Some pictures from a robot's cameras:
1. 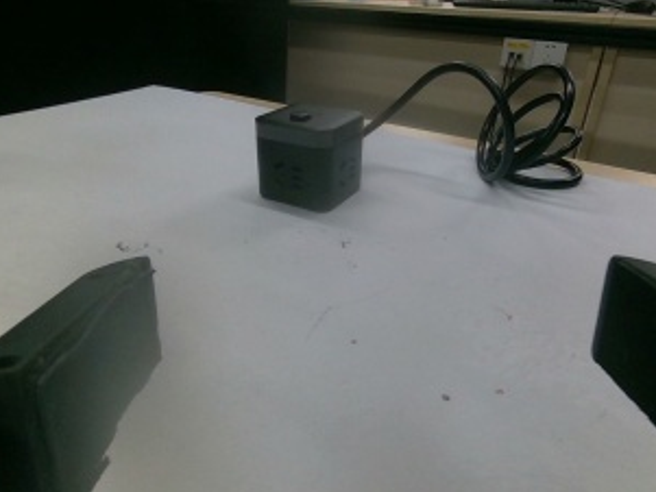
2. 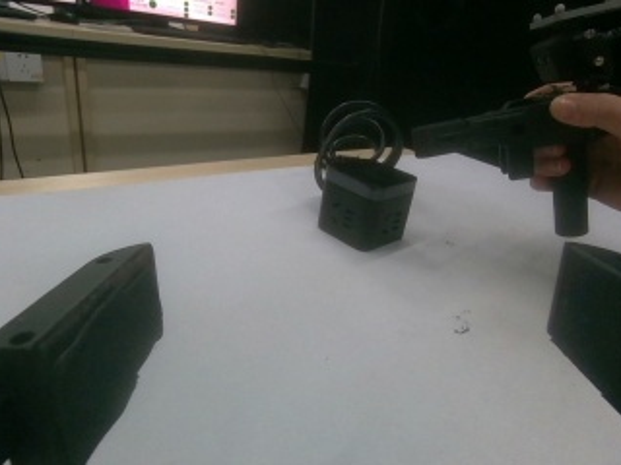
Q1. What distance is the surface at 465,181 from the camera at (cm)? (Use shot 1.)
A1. 37.3 cm

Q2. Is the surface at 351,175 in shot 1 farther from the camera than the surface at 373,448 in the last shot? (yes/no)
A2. yes

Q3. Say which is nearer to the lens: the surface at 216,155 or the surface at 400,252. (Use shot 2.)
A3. the surface at 400,252

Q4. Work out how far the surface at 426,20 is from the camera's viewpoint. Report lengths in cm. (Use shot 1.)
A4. 148.2 cm

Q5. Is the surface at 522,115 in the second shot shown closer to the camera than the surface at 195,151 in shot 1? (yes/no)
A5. yes

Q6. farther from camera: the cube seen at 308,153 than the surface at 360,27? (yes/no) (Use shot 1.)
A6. no

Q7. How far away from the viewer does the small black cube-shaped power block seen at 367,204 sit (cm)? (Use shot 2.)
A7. 32.6 cm

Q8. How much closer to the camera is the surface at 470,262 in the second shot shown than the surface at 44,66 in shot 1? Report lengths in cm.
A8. 49.9 cm

